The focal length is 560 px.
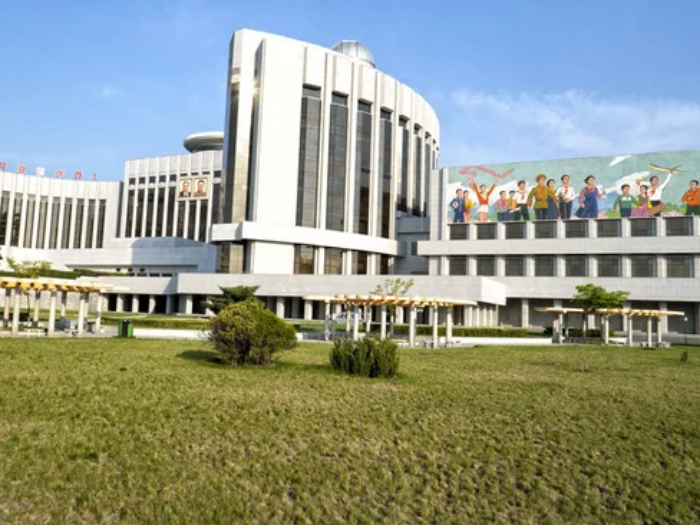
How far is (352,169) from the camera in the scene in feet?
220

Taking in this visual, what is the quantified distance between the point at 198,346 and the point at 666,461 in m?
19.3

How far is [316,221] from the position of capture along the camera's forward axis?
213 feet

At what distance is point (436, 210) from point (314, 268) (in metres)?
16.7

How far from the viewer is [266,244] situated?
204 ft

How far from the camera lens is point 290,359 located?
21.0 metres

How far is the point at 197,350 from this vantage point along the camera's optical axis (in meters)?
22.7

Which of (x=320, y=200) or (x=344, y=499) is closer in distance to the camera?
(x=344, y=499)

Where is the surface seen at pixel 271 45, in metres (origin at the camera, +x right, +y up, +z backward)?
(-9.05, 25.14, -63.87)

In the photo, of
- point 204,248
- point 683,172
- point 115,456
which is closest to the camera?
point 115,456

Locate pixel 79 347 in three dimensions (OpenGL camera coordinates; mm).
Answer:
(-10731, -3384, -21811)

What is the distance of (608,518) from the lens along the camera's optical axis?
22.7ft

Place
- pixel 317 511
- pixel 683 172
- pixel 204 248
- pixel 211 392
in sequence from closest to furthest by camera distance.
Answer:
pixel 317 511 → pixel 211 392 → pixel 683 172 → pixel 204 248

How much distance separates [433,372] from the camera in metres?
18.8

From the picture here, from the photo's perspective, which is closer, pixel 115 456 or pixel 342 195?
pixel 115 456

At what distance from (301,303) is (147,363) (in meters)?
43.5

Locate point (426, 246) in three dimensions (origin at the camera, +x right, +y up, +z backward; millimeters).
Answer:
(9254, 2017, -67950)

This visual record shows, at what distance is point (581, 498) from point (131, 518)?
18.6ft

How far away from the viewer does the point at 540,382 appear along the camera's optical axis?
1744cm

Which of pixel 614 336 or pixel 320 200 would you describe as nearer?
pixel 614 336

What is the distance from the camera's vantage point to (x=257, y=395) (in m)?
13.1

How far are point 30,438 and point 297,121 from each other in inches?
2323

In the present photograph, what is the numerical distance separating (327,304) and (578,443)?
24258 millimetres
